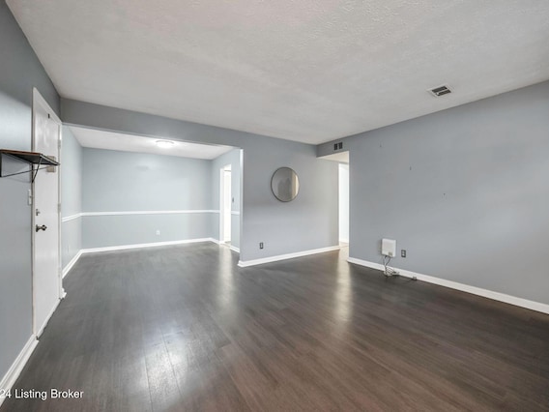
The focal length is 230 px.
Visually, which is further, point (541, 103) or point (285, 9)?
point (541, 103)

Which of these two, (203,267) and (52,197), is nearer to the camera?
(52,197)

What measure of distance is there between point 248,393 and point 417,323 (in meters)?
1.78

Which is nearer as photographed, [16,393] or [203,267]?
[16,393]

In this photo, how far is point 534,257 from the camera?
2.46 m

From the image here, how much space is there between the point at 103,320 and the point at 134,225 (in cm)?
421

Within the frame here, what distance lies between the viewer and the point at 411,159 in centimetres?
359

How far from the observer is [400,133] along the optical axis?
3727 mm

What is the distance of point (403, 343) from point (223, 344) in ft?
5.06

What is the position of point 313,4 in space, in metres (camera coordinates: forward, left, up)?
(1.51, -0.26, 1.32)

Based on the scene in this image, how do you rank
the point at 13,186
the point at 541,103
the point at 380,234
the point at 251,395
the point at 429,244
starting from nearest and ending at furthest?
the point at 251,395 < the point at 13,186 < the point at 541,103 < the point at 429,244 < the point at 380,234

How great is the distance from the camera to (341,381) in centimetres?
154

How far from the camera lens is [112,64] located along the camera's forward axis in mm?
2258

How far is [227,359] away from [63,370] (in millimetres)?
1146

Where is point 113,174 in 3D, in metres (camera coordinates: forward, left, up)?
(5.90, 3.93, 0.77)

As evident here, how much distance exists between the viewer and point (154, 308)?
2722 millimetres

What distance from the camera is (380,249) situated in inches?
158

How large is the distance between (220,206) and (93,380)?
516 centimetres

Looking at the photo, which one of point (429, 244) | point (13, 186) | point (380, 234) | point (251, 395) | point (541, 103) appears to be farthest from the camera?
point (380, 234)

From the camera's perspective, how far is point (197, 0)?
151cm

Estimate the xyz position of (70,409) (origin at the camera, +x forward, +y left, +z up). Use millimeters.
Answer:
(1401, 1176, -1179)

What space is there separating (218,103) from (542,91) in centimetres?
376

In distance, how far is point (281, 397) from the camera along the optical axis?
1.42 m
